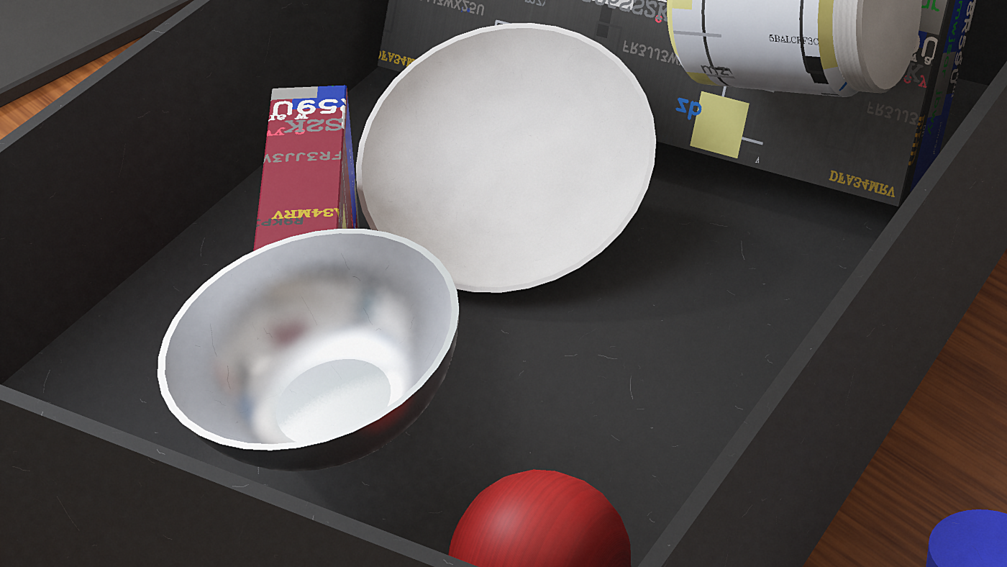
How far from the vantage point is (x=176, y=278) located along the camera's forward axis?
1080mm

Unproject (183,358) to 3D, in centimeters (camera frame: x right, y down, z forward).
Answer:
(-13.6, 3.2, 88.1)

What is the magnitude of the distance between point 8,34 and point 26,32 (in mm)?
11

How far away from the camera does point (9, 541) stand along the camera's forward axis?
872 mm

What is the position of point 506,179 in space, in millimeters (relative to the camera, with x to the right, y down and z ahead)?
(1, -55, 1103)

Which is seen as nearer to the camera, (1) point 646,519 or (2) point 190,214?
(1) point 646,519

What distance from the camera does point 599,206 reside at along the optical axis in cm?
108.0

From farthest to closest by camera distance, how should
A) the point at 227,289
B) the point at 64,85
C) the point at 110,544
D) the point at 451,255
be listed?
the point at 64,85, the point at 451,255, the point at 227,289, the point at 110,544

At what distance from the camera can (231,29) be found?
1.103 metres

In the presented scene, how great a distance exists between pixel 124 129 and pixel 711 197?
1.034ft

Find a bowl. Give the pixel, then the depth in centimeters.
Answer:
[311, 349], 91.3 centimeters

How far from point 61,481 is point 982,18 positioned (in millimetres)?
620

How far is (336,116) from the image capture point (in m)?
1.025

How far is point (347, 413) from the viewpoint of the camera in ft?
2.890

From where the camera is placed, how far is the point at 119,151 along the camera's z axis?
1.045 meters

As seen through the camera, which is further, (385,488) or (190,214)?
(190,214)

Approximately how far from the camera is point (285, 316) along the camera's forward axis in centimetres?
91.4

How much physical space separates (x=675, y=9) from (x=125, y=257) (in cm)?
31.0
